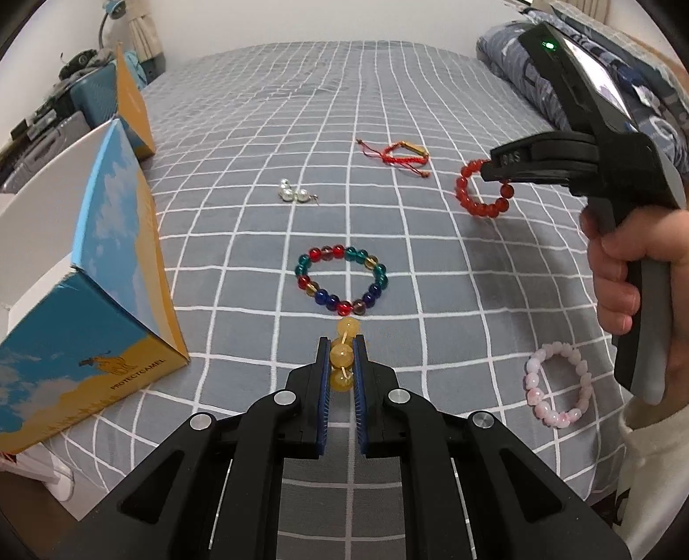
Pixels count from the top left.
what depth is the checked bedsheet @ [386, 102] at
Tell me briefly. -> Approximately 0.465 m.
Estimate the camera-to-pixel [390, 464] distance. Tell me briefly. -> About 0.125 m.
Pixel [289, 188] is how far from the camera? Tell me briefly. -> About 0.255 m from the camera.
